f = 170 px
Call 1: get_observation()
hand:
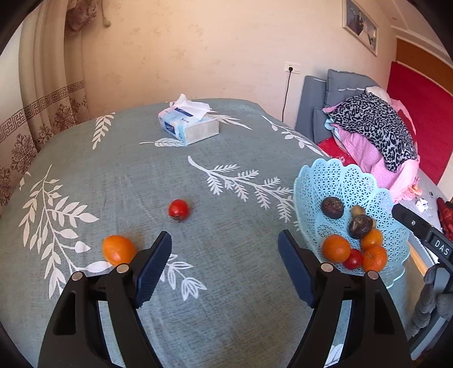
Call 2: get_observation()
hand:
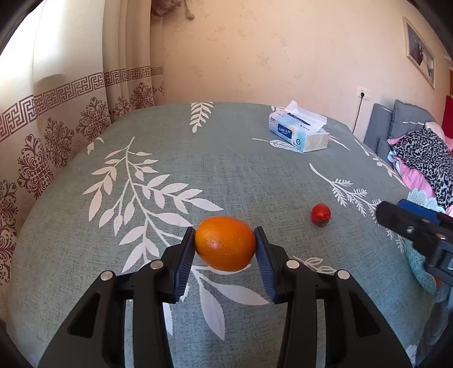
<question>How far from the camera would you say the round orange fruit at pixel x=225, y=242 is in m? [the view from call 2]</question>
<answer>0.098</answer>
